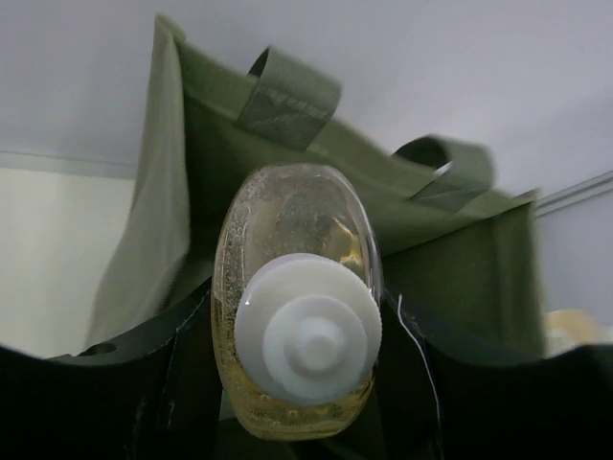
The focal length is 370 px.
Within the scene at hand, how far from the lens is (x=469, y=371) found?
56 millimetres

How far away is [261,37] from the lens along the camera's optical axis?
304 mm

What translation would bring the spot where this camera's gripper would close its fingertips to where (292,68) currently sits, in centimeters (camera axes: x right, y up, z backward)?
(-0.5, 9.3, -1.6)

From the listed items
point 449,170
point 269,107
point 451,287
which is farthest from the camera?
point 451,287

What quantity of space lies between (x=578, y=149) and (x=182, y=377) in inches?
27.40

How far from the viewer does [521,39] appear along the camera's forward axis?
1.113ft

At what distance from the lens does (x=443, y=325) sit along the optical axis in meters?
0.09

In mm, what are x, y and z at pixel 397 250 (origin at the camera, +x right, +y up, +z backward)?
(84, -16, -348)

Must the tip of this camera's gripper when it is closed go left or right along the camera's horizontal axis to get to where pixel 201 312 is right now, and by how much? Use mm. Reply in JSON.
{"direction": "left", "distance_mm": 27}

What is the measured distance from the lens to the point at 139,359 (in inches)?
2.51

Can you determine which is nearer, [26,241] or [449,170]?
[449,170]

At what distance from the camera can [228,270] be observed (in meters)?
0.12

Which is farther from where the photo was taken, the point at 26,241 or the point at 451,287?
the point at 26,241

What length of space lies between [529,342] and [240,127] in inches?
8.04

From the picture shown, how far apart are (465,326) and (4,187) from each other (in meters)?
0.45

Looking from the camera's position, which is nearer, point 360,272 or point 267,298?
point 267,298

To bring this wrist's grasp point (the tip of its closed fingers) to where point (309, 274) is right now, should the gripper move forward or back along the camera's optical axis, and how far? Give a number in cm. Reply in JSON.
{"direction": "back", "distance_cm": 5.6}

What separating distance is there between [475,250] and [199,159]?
0.667ft

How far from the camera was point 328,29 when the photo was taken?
0.30 m

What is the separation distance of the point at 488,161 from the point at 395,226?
8.6 centimetres

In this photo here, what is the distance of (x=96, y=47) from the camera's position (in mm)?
293

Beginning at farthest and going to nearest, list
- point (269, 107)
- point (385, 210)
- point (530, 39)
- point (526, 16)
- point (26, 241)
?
point (26, 241), point (530, 39), point (526, 16), point (385, 210), point (269, 107)

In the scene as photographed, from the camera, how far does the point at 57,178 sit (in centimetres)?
39.8

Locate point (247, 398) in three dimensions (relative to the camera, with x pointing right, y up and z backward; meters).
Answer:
(-0.017, -0.047, -0.106)

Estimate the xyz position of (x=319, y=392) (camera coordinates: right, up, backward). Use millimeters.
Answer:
(3, -38, -89)

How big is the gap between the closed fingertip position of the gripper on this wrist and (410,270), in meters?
0.21

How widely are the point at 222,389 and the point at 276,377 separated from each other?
3.7cm
